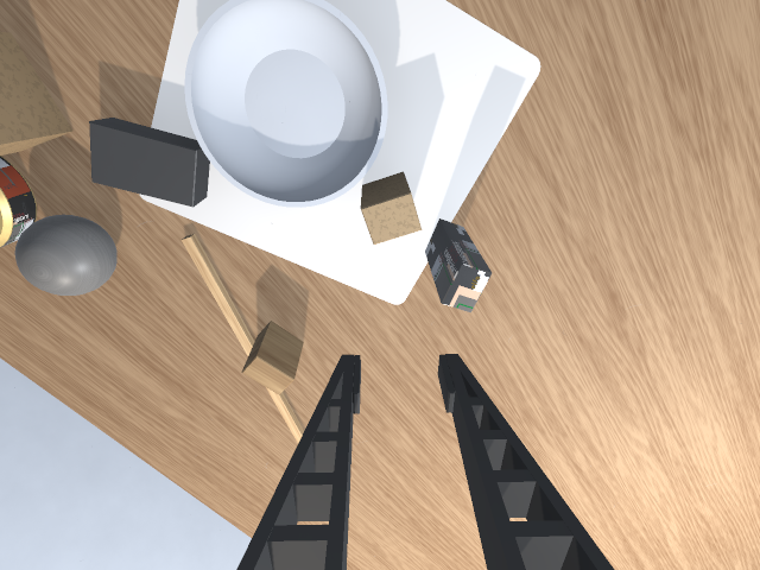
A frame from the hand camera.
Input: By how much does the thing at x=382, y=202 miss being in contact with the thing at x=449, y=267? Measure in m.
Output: 0.028 metres.
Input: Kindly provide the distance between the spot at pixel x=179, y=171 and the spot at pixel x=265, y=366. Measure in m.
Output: 0.174 metres.
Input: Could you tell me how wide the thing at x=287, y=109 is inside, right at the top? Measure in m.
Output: 0.132 metres.
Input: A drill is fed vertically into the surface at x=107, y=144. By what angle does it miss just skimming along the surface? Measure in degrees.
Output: 90 deg.
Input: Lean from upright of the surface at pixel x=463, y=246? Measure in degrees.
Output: 0 deg.
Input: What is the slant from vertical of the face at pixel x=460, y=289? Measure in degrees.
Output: 90 deg.
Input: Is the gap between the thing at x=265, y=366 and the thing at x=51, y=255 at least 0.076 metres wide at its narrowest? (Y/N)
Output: Y.
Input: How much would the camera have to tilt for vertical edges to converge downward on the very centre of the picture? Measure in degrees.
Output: 27 deg.
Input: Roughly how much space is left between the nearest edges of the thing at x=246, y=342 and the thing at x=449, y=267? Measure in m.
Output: 0.193 metres.
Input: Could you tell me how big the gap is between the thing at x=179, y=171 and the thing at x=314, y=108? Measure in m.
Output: 0.007 metres.
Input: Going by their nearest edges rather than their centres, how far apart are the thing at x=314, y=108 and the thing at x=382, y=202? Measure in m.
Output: 0.009 metres.
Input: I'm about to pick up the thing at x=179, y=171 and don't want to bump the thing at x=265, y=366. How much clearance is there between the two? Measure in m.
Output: 0.131 metres.
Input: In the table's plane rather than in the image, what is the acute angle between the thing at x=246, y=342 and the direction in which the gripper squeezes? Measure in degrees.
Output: 72 deg.
